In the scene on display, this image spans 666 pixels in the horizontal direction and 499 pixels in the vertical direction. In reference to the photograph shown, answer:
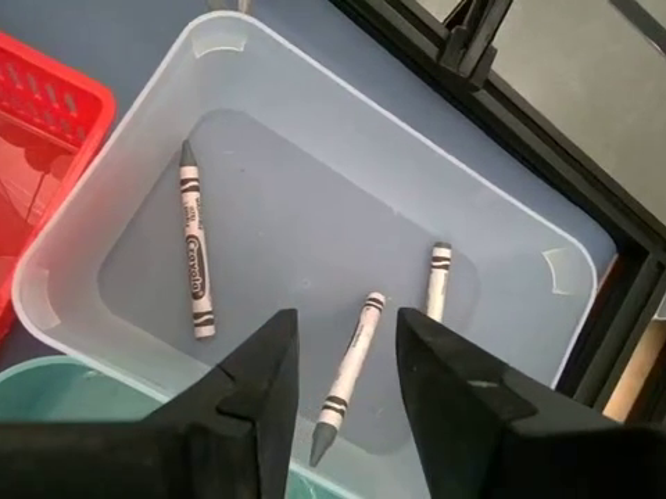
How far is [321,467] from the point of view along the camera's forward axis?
17.1 cm

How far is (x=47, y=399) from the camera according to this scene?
0.588 feet

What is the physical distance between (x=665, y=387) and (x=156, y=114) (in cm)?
29.3

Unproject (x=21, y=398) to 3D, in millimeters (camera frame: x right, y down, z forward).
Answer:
(-113, 54, 156)

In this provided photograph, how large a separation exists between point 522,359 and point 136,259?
6.91 inches

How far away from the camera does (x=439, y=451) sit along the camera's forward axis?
0.285 feet

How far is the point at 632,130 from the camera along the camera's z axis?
1.197 metres

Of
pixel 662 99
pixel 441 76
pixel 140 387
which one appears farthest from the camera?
pixel 662 99

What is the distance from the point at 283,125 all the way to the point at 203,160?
4.1cm

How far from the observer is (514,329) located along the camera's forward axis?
216 mm

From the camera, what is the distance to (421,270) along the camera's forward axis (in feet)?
0.758

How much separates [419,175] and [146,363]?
13.6cm

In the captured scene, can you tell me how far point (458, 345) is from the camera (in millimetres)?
82

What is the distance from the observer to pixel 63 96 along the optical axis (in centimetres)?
15.6

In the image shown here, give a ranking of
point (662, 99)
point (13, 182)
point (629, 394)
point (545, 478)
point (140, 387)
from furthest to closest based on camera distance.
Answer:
point (662, 99) > point (629, 394) > point (13, 182) > point (140, 387) > point (545, 478)

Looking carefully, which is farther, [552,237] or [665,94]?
[665,94]

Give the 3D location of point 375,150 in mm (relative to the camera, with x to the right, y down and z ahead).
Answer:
(18, -42, 192)

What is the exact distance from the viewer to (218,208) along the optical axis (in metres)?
0.207

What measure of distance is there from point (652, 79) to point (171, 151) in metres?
1.429

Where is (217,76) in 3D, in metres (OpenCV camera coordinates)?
(-0.048, -0.071, 0.183)

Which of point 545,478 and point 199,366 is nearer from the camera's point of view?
point 545,478

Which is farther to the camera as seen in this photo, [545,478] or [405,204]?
[405,204]

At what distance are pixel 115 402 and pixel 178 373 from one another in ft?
0.102
